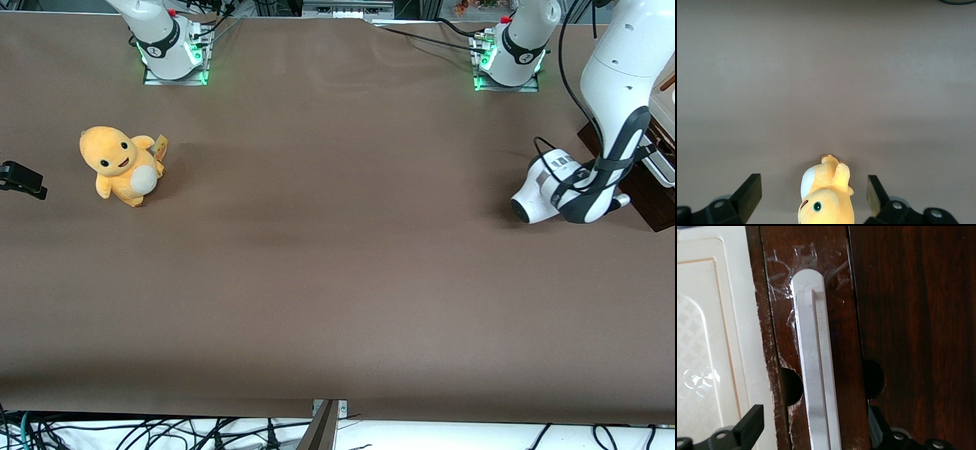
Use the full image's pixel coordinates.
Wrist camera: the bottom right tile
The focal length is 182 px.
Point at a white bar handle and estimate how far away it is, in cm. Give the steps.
Position in the image: (815, 380)
Edge pixels: (800, 361), (831, 358)
Size in the image = sqrt((831 - 800)^2 + (361 - 358)^2) = 31 px
Actual size: about 2.9 cm
Depth = focal length * actual size / size in the image = 182 * 2.9 / 31 = 17.0 cm
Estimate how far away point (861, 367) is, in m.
0.179
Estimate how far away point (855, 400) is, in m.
0.183
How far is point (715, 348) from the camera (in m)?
0.195
